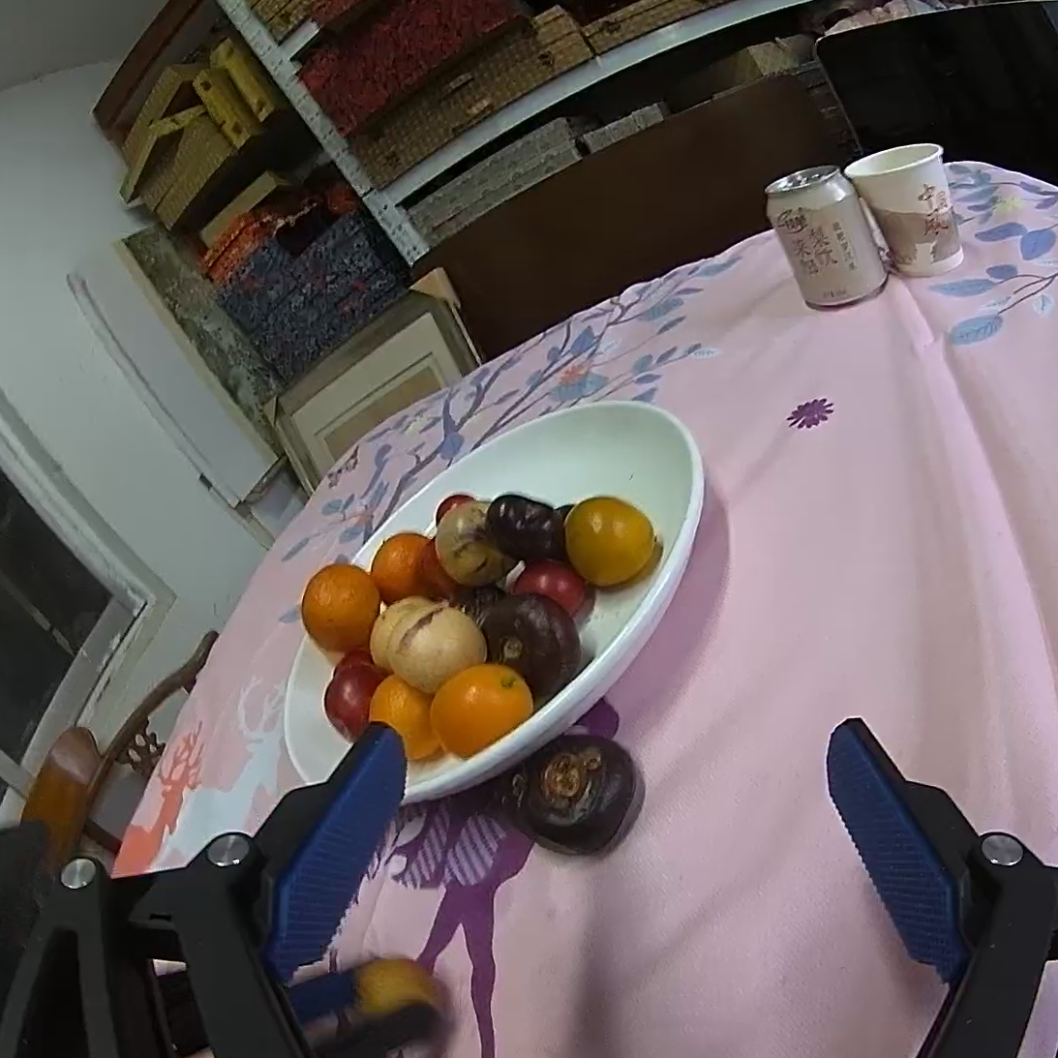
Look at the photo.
From the dark fruit at pixel (526, 529), how far is the white bowl at pixel (639, 454) in cm?
Around 9.6 centimetres.

How wide does the dark fruit at pixel (526, 529) measure in cm?
3.1 centimetres, roughly.

Out of the white bowl at pixel (639, 454) and the dark fruit at pixel (526, 529), which one is the farther away?
The farther one is the white bowl.

